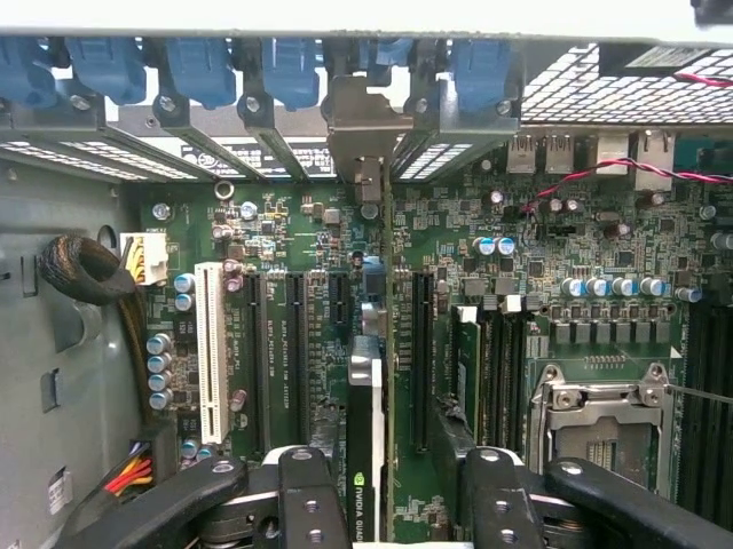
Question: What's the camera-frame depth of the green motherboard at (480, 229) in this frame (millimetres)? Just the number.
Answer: 222

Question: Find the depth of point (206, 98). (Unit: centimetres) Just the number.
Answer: 10.2

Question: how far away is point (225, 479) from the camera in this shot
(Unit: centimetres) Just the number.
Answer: 9.2

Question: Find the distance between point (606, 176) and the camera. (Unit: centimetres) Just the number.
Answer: 20.0

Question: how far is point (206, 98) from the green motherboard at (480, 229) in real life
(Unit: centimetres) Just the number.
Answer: 15.3

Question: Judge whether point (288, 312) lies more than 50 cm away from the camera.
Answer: No.

